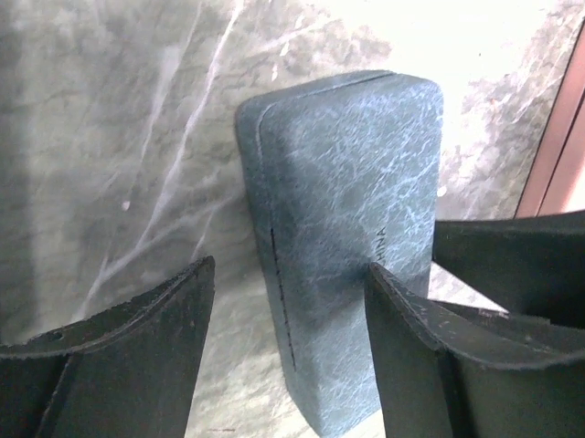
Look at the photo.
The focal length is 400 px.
From the camera, how far is the surface at column 503, row 97?
A. 2232 millimetres B. 473 millimetres C. 1027 millimetres D. 218 millimetres
Answer: D. 218 millimetres
From the camera, how far is the surface at column 377, row 265?
A. 546 millimetres B. 272 millimetres C. 67 millimetres D. 135 millimetres
Answer: D. 135 millimetres
From the camera, how far is the surface at column 452, row 55?
A. 93 millimetres B. 184 millimetres
Answer: B. 184 millimetres
From the camera, how far is the surface at column 155, row 346?
A. 50 millimetres B. 163 millimetres C. 293 millimetres D. 91 millimetres
Answer: D. 91 millimetres
From the camera, how far is the surface at column 514, row 123?
A. 234 millimetres B. 473 millimetres
Answer: A. 234 millimetres
From the camera, how far is the surface at column 253, row 373?
A. 189 millimetres B. 94 millimetres
Answer: A. 189 millimetres
The surface at column 503, row 97 to the surface at column 514, row 123, how far?
A. 25 millimetres B. 88 millimetres C. 13 millimetres D. 47 millimetres
Answer: A. 25 millimetres
